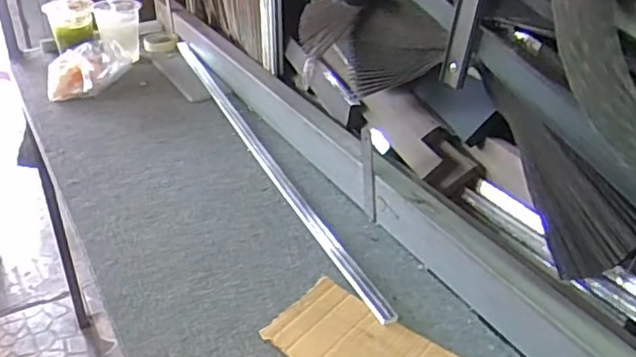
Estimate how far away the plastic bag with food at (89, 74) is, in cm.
139.3
